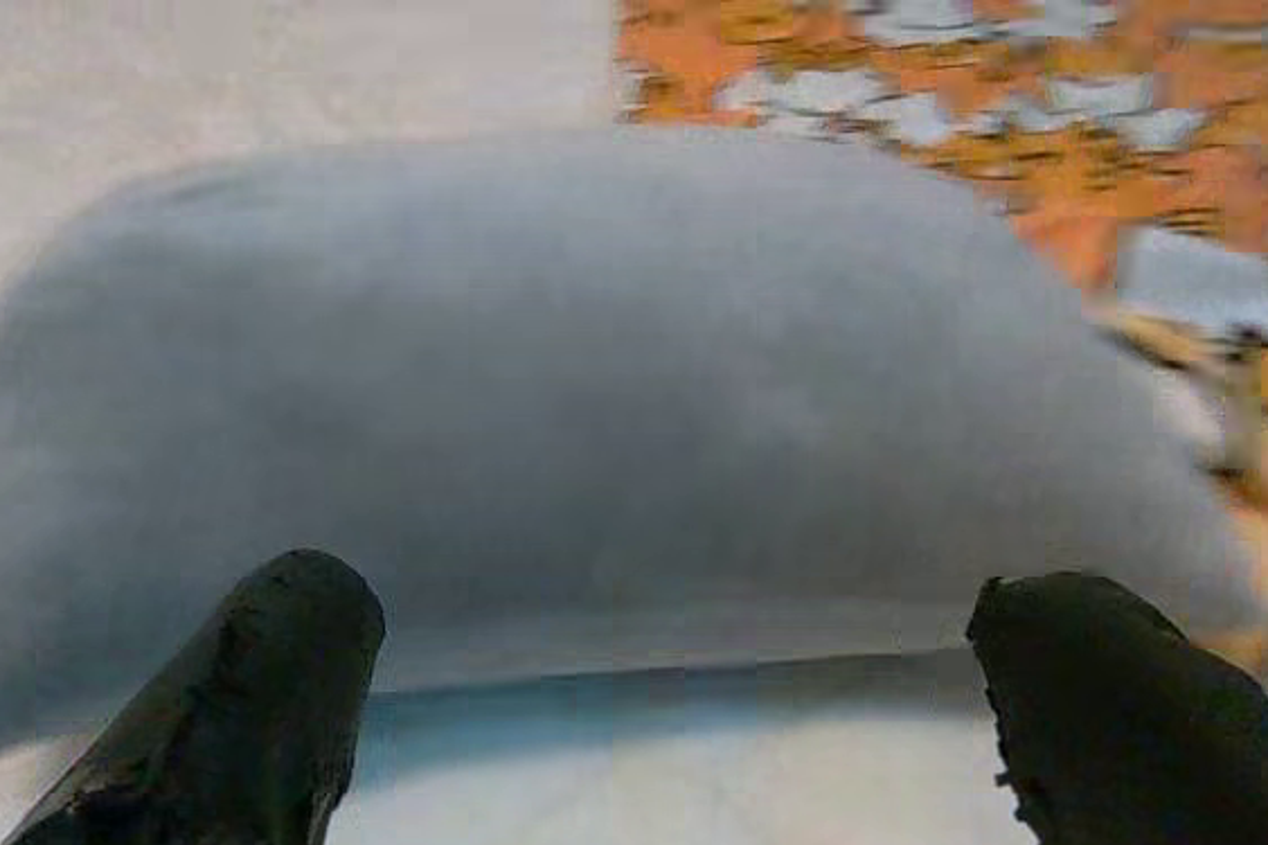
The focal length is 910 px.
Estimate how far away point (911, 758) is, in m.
0.315
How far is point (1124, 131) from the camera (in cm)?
71.1
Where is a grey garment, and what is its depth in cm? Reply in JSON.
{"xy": [624, 399], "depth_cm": 23.1}
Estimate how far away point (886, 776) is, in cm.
31.0
